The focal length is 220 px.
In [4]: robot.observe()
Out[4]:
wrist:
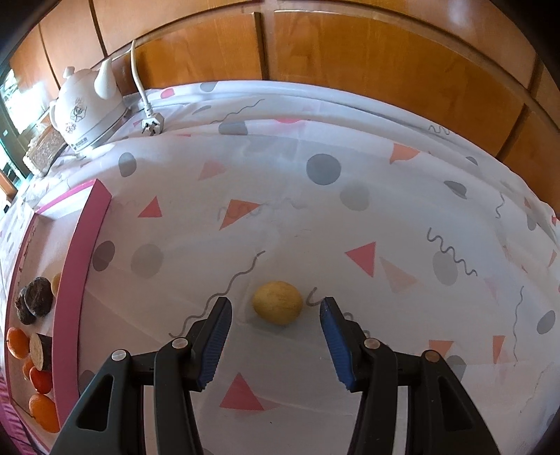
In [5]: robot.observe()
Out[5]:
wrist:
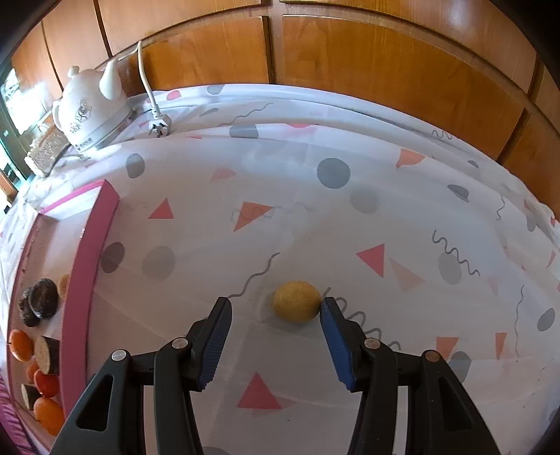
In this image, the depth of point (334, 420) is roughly 9.6 cm.
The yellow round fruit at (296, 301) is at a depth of 12.2 cm.
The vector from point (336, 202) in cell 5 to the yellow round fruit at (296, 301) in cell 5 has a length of 9.4 cm.
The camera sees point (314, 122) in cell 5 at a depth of 22.1 cm.
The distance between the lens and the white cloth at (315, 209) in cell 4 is 16.6 cm.
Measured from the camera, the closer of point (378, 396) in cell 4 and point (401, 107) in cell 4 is point (378, 396) in cell 4.
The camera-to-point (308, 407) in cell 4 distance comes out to 10.0 cm.
